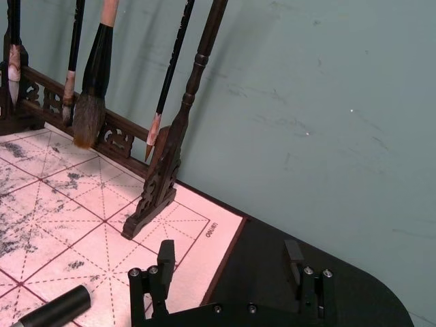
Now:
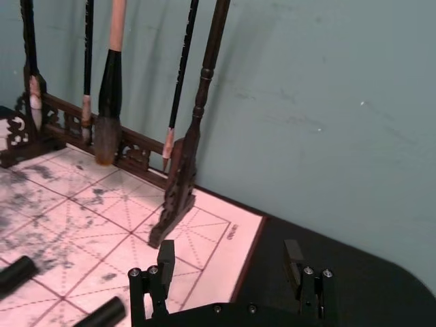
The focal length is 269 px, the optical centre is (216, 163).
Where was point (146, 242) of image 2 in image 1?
[120, 232]
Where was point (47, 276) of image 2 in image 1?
[5, 259]
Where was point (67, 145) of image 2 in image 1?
[45, 126]
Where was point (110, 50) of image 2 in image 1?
[101, 24]
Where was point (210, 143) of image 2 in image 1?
[196, 138]
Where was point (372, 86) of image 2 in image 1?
[362, 94]
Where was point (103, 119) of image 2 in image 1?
[87, 97]
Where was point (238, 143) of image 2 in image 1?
[225, 140]
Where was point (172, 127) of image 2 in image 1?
[159, 113]
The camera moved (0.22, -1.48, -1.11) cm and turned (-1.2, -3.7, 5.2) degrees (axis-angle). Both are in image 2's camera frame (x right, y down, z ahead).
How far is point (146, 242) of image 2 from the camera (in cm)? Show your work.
Same point in image 1: (120, 232)
Lens distortion: small
Without the rotation = (120, 232) rotated by (1.2, 3.7, -5.2) degrees = (146, 232)
Parallax in y = 232 - 242 = -10 px
Pixels from centre = 232 - 163 = 69 px
Depth = (focal length * move down - pixels from centre * move ahead) / parallax = (269 * (-1.48) - 69 * (-1.11)) / (-10) = (-398.12 - (-76.59)) / (-10) = -321.53 / (-10) = 32.2 cm
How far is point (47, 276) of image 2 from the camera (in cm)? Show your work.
Same point in image 1: (5, 259)
Lens distortion: small
Without the rotation = (5, 259) rotated by (1.2, 3.7, -5.2) degrees = (42, 265)
Parallax in y = 265 - 276 = -11 px
Pixels from centre = 265 - 163 = 102 px
Depth = (focal length * move down - pixels from centre * move ahead) / parallax = (269 * (-1.48) - 102 * (-1.11)) / (-11) = (-398.12 - (-113.22)) / (-11) = -284.9 / (-11) = 25.9 cm
